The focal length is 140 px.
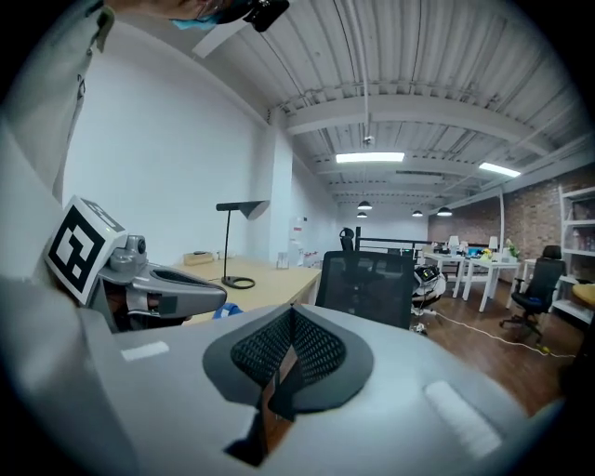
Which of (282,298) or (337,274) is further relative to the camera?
(337,274)

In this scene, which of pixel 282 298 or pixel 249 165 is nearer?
pixel 282 298

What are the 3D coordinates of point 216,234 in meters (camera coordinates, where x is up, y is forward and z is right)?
(0.005, 1.332, -0.814)

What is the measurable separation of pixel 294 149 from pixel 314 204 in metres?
1.71

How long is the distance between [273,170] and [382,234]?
4.46 m

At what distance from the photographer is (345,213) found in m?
5.05

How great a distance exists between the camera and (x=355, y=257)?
73.2cm

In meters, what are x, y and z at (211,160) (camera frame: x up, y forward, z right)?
(0.747, 1.181, -0.835)

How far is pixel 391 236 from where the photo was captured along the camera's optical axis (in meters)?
4.39

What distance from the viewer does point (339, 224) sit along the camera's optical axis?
5.15 metres

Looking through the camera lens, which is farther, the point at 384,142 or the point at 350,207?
the point at 350,207

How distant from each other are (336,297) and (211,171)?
151.5cm

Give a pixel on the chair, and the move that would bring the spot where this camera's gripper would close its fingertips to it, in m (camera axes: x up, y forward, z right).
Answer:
[369,287], offset (-0.214, 0.535, 0.384)

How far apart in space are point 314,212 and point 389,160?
7.502ft

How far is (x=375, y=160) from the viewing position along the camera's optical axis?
6.912ft

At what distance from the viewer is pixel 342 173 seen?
4.03 m

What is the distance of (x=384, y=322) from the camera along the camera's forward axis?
1.791 feet

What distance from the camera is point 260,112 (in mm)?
1562
